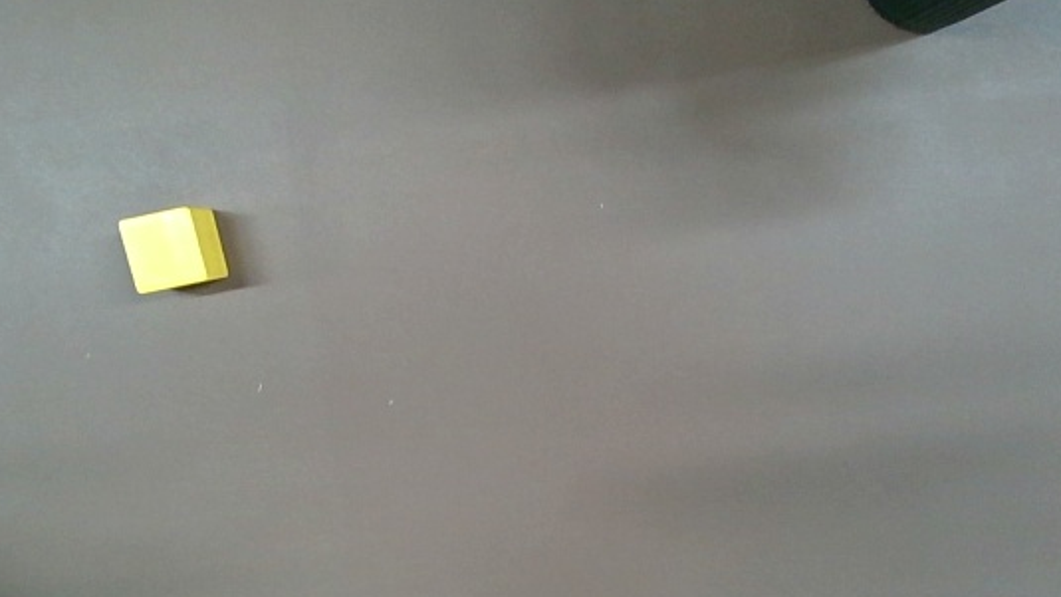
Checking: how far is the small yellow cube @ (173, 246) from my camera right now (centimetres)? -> The small yellow cube @ (173, 246) sits about 50.5 centimetres away.
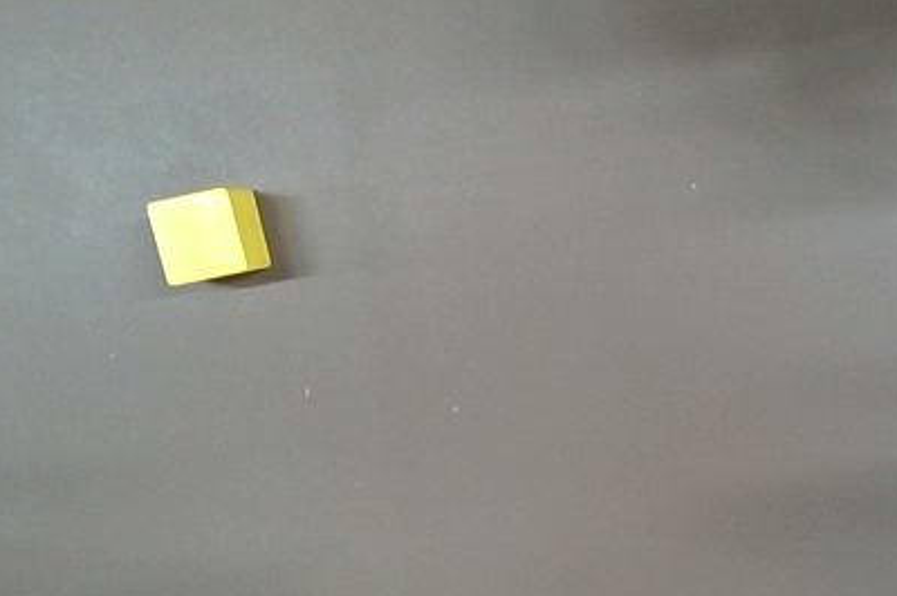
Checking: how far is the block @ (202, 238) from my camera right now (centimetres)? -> The block @ (202, 238) sits about 50.6 centimetres away.
